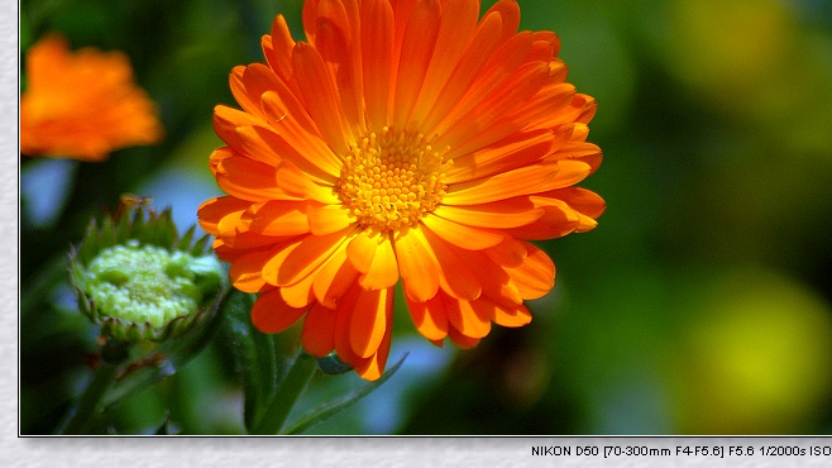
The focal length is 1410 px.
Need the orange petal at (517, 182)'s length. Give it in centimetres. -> 2.2 centimetres
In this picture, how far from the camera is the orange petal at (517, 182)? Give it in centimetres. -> 21.2 centimetres
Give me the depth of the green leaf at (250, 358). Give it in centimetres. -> 21.2 centimetres
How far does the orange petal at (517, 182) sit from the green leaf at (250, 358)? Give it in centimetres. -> 4.8 centimetres
